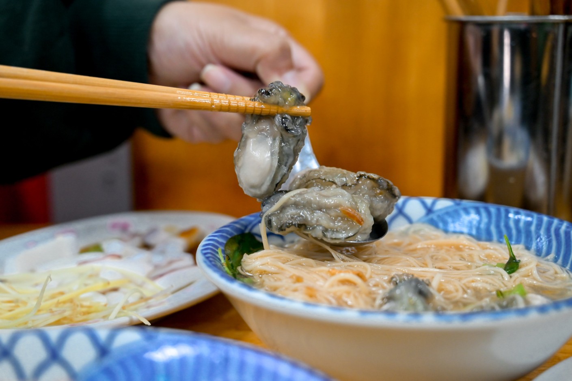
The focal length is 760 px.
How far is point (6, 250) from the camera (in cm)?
39.4
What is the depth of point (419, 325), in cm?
22.6
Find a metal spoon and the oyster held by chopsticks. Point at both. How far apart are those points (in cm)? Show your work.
Metal spoon: pixel (313, 163), depth ≈ 35.8 cm
Oyster held by chopsticks: pixel (270, 143), depth ≈ 30.0 cm
Gap across the image ≈ 2.0 cm
Depth gap = 35.8 - 30.0 = 5.8 cm
Straight-line distance = √(gap across the image² + depth gap²) = √(2.0² + 5.8²) = 6.1 cm
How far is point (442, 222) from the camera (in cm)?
35.0
